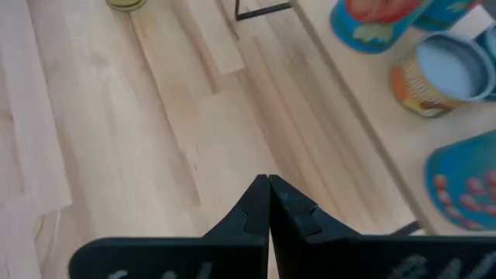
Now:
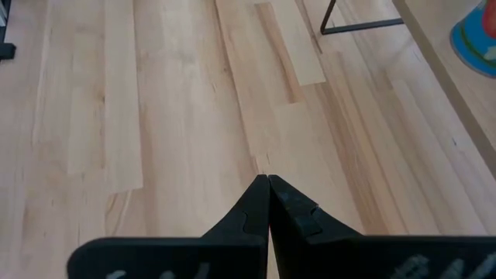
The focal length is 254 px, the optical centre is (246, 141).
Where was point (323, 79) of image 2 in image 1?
[243, 65]
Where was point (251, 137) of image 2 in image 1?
[178, 133]
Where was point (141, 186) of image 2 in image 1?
[71, 202]
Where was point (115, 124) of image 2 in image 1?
[30, 143]
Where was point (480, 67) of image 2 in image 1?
[353, 45]
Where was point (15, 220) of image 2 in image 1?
out of view
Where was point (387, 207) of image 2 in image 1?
[312, 177]
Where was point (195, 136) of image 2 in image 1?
[121, 141]
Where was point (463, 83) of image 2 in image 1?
[342, 61]
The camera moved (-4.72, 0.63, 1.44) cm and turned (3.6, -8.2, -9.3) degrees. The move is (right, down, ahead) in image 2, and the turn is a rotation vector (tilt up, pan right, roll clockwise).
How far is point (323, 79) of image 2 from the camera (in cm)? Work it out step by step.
Same point in image 1: (243, 65)
Lens distortion: small
Corrected for the turn = (243, 65) rotated by (-3.6, 8.2, 9.3) degrees = (290, 85)
Shift in x = 290 - 323 = -33 px
Pixels from centre = 290 - 246 = 44 px
Depth = (focal length * move right - pixels from centre * move ahead) / shift = (254 * (-4.72) - 44 * 1.44) / (-33) = (-1198.88 - 63.36) / (-33) = -1262.24 / (-33) = 38.2 cm
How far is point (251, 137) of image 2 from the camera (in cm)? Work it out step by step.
Same point in image 1: (178, 133)
Lens distortion: small
Corrected for the turn = (178, 133) rotated by (-3.6, 8.2, 9.3) degrees = (217, 141)
Shift in x = 217 - 251 = -34 px
Pixels from centre = 217 - 246 = -29 px
Depth = (focal length * move right - pixels from centre * move ahead) / shift = (254 * (-4.72) - (-29) * 1.44) / (-34) = (-1198.88 - (-41.76)) / (-34) = -1157.12 / (-34) = 34.0 cm
